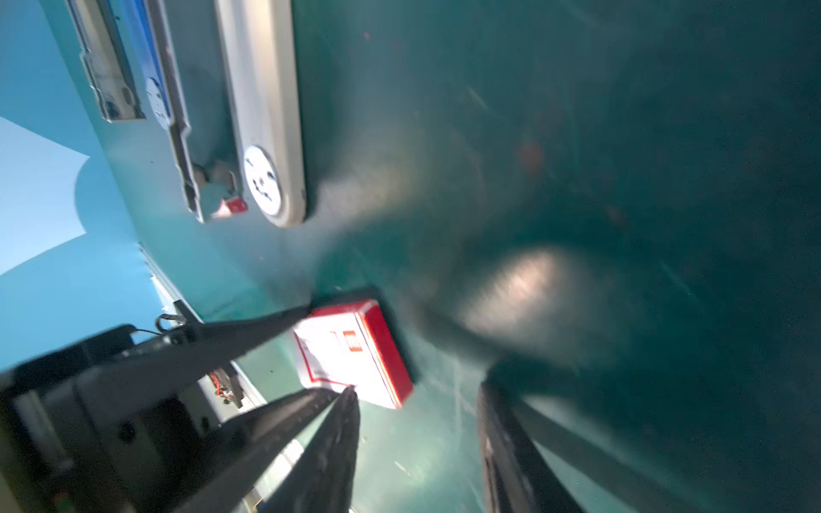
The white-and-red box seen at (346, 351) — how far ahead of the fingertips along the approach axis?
2.7 centimetres.
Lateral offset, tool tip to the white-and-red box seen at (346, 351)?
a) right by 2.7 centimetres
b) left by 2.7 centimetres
b)
